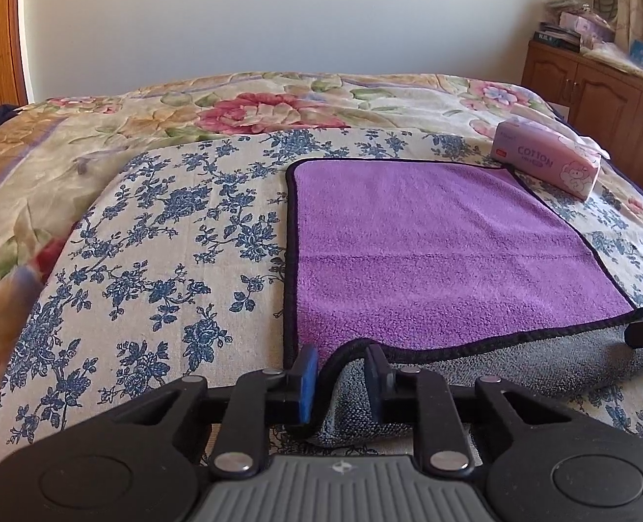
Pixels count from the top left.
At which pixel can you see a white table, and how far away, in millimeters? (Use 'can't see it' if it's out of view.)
can't see it
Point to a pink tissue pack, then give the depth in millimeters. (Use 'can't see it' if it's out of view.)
549,158, 402 mm
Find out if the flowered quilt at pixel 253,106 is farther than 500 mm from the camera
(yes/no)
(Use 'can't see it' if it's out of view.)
yes
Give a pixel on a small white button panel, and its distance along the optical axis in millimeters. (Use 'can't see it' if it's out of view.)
can't see it
